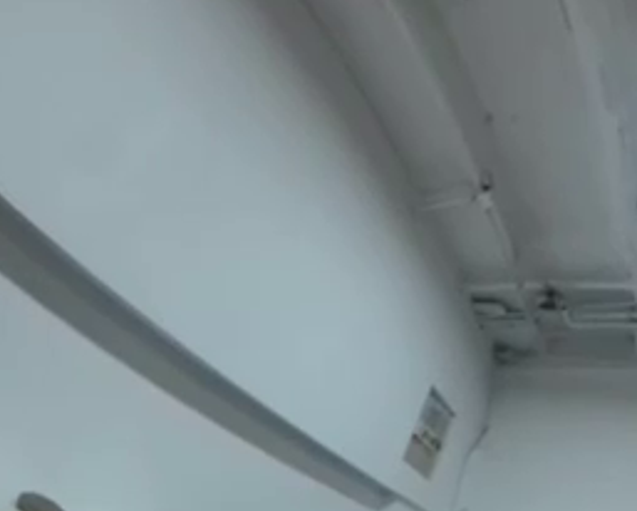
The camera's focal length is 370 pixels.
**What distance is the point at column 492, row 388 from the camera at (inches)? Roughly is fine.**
117 in from the camera.

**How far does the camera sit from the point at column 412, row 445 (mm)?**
I'd say 2139 mm.

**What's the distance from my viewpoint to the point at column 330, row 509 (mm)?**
About 1816 mm from the camera.

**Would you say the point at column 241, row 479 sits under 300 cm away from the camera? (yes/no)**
yes

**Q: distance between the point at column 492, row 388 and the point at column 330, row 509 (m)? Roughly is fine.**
About 1.94 m apart.

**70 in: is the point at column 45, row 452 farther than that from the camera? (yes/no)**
no

